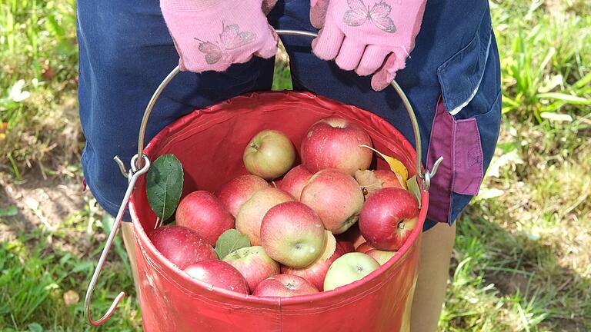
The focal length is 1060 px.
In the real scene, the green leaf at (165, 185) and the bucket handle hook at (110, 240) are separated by 11.6 cm, point to point.
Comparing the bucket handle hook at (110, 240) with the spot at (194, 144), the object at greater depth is the spot at (194, 144).
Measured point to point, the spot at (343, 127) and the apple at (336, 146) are 2.8 cm apart.
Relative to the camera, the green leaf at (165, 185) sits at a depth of 105.4 cm.
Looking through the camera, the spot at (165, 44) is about 101.8 cm away.
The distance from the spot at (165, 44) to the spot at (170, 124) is 9.7 cm.
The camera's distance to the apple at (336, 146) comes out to 109.8 cm.
